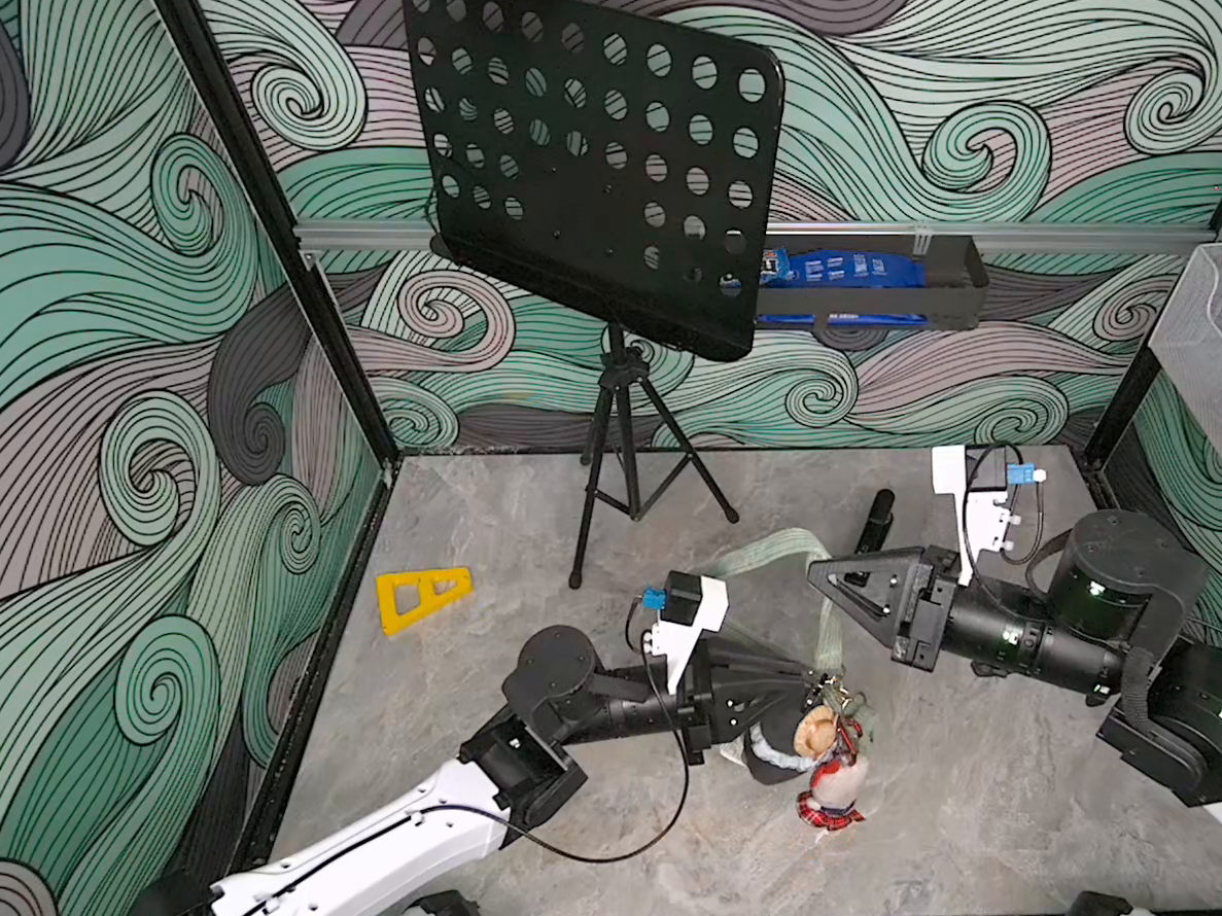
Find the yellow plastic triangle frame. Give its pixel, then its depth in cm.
(412, 597), 103.7 cm
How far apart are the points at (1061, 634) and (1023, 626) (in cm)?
2.4
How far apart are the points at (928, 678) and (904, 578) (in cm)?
52.3
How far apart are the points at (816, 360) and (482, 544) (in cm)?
57.9
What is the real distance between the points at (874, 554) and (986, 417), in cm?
79.7
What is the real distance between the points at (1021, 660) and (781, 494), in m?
0.732
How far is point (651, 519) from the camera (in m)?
1.139
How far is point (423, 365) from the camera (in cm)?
117.1
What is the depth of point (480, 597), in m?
1.052
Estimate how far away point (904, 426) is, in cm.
123.6
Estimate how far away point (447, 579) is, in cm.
105.7
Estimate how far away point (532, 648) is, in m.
0.550
